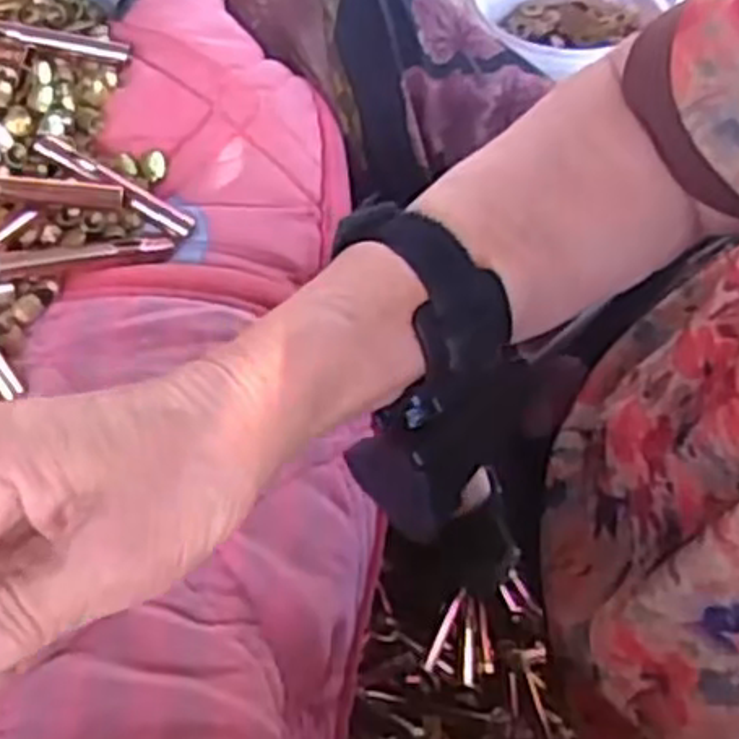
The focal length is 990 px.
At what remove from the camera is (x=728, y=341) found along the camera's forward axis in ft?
1.180

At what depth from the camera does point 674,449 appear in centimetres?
37.0

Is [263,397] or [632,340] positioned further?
[632,340]

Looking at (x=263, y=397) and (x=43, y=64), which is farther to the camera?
(x=43, y=64)

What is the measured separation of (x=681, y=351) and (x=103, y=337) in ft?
0.735

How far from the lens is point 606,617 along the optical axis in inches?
15.36

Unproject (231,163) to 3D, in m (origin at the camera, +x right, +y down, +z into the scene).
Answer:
(-0.068, -0.101, 0.472)

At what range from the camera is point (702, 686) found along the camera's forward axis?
0.365 m

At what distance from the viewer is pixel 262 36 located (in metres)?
0.513

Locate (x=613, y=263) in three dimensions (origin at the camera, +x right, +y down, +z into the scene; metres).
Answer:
(0.084, -0.038, 0.363)

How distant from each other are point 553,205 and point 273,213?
165 mm

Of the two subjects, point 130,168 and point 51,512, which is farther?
point 130,168

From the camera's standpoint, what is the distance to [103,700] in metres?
0.333

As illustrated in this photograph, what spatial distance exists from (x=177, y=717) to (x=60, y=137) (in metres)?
0.262

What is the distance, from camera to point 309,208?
0.472m

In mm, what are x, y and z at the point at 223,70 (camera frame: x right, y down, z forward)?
(-74, -151, 482)

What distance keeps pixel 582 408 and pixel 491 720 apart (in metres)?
0.302

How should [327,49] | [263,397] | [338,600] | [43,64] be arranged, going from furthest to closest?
[327,49] > [43,64] > [338,600] > [263,397]

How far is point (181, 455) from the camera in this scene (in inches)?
10.28

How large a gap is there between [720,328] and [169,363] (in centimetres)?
20.6

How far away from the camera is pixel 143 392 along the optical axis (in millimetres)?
269

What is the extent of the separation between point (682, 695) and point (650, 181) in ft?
0.588

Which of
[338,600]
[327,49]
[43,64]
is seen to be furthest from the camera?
[327,49]
